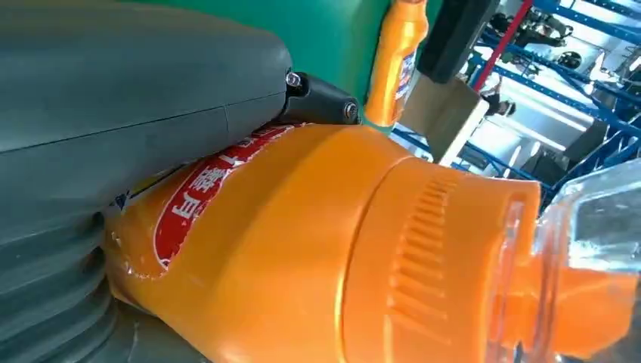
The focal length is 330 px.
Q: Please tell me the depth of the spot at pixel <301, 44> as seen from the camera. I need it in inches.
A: The camera is 15.6 inches from the spot at pixel <301, 44>.
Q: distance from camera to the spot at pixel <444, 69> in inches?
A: 36.2 inches.
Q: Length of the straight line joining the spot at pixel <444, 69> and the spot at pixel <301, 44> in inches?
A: Just about 26.0 inches.
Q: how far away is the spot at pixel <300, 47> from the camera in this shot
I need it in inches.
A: It's about 15.7 inches away.
